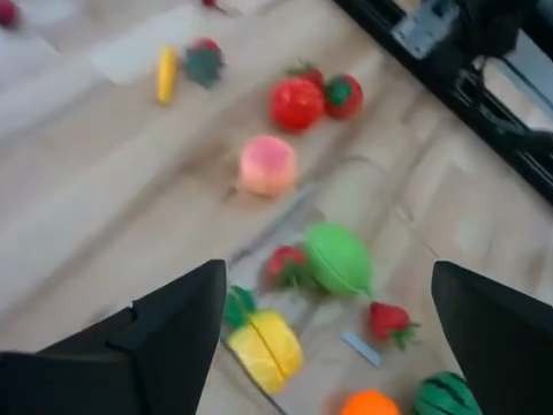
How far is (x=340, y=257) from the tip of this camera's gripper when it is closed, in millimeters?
199

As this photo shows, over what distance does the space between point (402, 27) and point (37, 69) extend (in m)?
0.441

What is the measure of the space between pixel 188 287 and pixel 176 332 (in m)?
0.014

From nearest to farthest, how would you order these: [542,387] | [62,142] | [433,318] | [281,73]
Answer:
[542,387] → [62,142] → [433,318] → [281,73]

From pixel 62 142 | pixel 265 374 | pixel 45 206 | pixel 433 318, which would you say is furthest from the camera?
pixel 433 318

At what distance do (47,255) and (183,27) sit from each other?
26.6cm

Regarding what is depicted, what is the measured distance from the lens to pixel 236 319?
26.9 centimetres

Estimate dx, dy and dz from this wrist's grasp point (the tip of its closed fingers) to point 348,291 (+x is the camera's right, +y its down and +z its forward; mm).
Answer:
(43, 49, 196)

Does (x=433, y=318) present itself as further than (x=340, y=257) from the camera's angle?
Yes

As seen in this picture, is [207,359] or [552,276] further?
[552,276]

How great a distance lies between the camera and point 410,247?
1.283 feet

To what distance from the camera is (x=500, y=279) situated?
420 mm

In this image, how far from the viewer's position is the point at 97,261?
0.282 m

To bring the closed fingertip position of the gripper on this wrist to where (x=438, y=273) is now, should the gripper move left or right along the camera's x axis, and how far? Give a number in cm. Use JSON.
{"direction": "right", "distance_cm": 3.0}

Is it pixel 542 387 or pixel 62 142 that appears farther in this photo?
pixel 62 142

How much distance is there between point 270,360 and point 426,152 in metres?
0.335

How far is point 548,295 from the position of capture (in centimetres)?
43.8

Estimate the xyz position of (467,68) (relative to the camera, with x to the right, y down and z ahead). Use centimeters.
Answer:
(25.6, -18.7, 48.6)

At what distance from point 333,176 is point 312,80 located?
0.106 meters

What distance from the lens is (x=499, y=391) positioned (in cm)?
7.5

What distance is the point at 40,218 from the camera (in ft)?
0.918

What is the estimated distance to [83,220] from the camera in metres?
0.289

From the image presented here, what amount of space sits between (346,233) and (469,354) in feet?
0.758

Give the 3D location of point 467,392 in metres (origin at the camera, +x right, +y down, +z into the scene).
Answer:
(0.149, 0.145, 0.280)

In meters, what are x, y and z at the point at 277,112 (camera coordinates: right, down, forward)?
(0.001, -0.094, 0.370)

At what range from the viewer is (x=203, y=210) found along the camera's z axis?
1.072 ft

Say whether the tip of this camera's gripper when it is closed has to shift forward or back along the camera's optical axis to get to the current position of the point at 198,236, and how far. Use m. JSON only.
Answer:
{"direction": "forward", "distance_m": 0.207}
